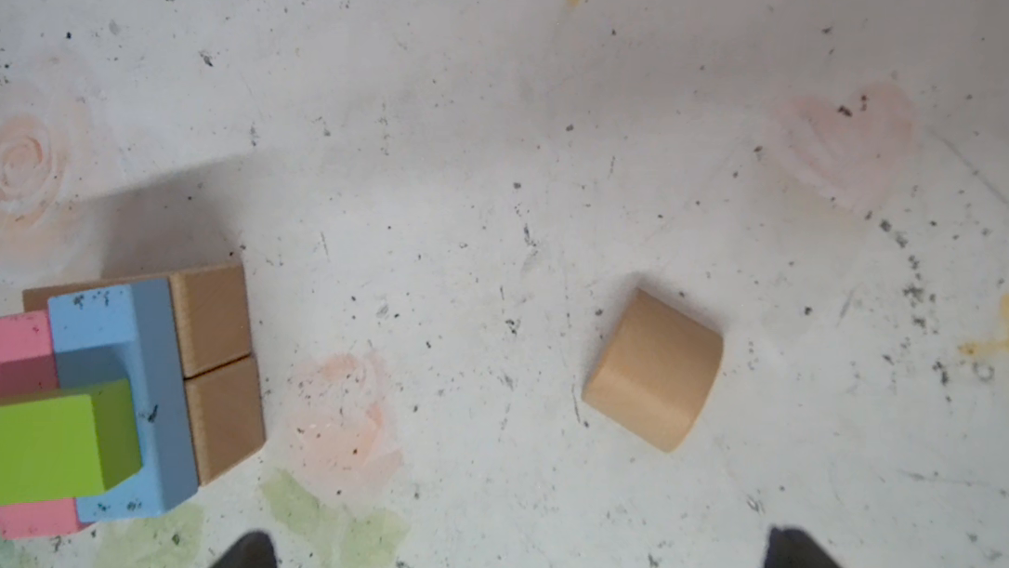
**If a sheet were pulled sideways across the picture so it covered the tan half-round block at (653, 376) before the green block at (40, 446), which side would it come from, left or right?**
right

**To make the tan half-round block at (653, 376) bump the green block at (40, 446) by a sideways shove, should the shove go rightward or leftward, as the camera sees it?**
leftward

